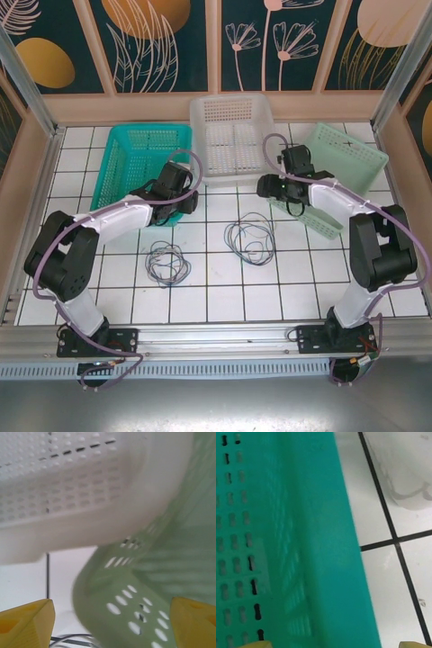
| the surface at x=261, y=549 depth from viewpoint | 16.5 centimetres |
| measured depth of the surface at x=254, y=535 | 16.8 centimetres |
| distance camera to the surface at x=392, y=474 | 18.4 centimetres |
